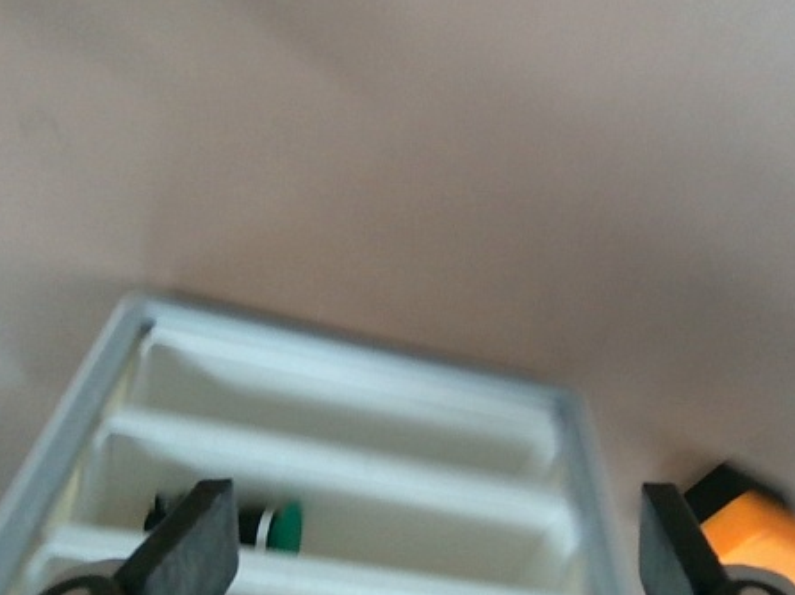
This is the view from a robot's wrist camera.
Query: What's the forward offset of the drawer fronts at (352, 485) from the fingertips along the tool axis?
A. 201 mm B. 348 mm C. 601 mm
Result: A
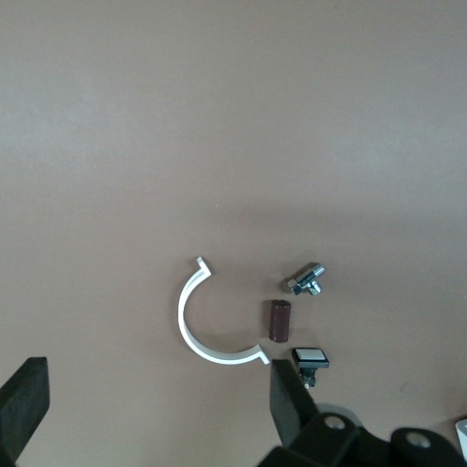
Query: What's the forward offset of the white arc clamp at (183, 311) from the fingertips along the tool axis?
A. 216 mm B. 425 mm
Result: B
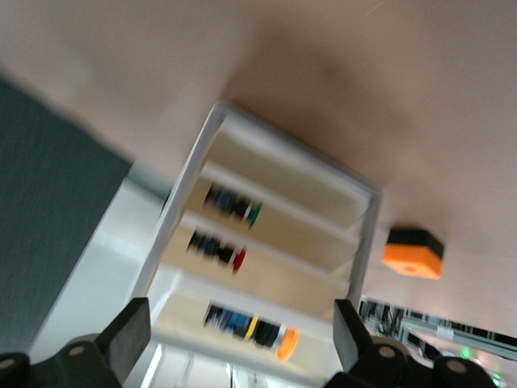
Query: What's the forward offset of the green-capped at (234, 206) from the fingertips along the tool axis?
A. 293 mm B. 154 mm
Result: A
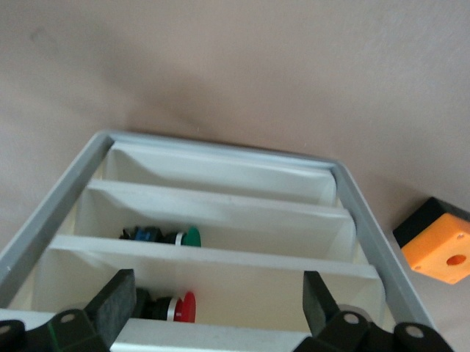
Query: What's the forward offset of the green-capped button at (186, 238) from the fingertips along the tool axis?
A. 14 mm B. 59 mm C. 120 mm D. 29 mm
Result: C
